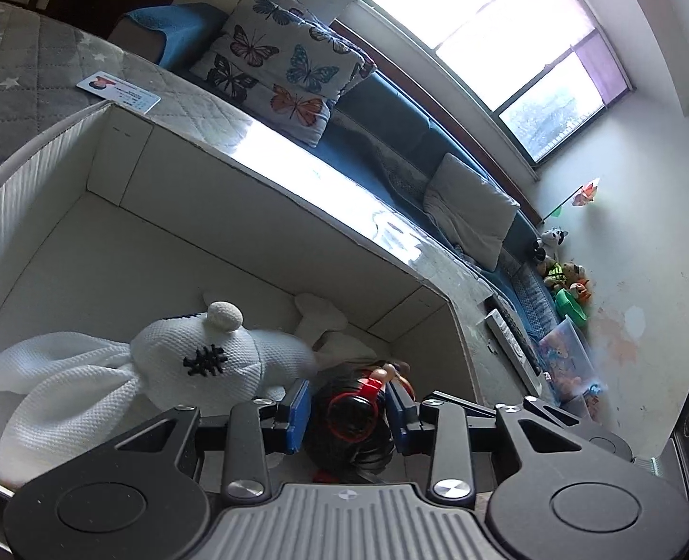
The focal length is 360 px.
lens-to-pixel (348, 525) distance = 48 mm
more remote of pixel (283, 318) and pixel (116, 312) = Pixel (283, 318)
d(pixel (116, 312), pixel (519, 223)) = 2366 mm
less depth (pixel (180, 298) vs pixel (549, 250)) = Pixel (180, 298)
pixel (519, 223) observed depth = 2120 mm
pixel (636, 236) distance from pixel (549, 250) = 688 mm
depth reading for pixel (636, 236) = 1760 mm
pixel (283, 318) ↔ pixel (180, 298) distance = 76 mm
